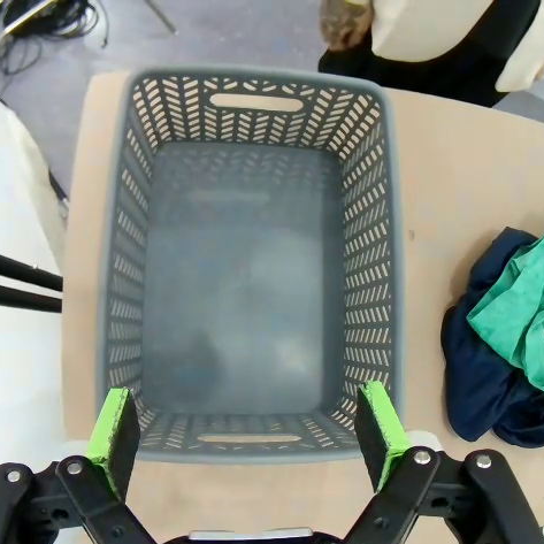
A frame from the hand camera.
If you swept your gaze across the photo from one side edge to the other, which edge, right or left, should you start from to reach the navy cloth @ (490, 393) as late as possible?
=> left
With the camera turning rightward, would whatever is at the centre of the current view leave the shot earlier or later than the black garment @ (464, 74)?
=> earlier
To slide the black garment @ (464, 74) to the nearest side edge of the photo, which way should it move, right or left?
=> right
Which direction, left or right, would a camera pan that heads away from the navy cloth @ (490, 393)?
=> left
